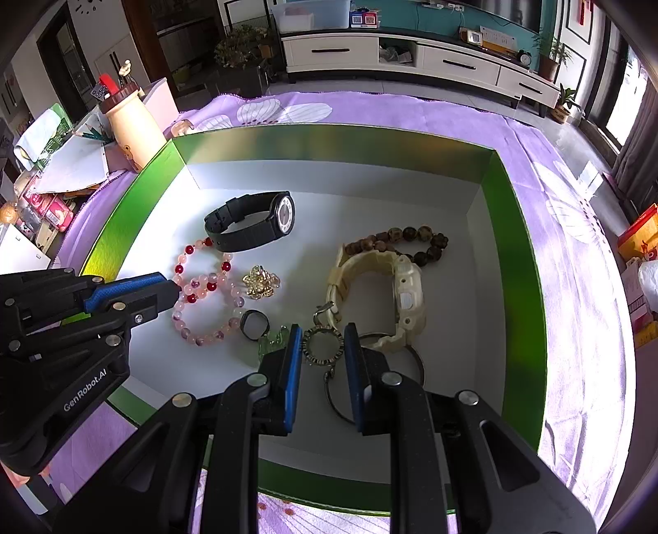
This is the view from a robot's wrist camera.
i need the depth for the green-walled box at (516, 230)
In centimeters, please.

11.2 centimeters

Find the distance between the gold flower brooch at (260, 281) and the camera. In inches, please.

6.8 inches

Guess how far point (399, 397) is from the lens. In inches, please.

2.6 inches

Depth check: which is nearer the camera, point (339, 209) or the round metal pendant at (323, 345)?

The round metal pendant at (323, 345)

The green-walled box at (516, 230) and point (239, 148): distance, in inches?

8.4 inches

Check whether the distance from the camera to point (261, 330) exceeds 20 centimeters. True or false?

False

